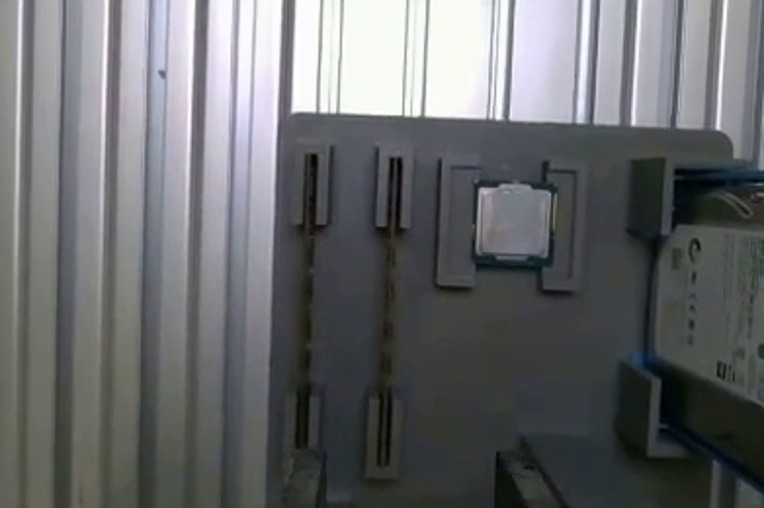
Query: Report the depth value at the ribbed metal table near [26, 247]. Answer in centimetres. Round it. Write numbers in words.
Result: thirty-six centimetres
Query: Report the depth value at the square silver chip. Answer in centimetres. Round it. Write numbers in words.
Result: thirty-four centimetres
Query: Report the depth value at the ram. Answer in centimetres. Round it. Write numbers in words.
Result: thirty-five centimetres
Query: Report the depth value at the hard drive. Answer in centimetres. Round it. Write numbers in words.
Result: twenty-six centimetres
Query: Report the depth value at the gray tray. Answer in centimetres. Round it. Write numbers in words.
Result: thirty-five centimetres
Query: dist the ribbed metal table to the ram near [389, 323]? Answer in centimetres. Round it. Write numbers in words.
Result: seventeen centimetres
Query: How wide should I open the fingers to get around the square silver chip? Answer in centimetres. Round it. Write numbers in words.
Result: three centimetres
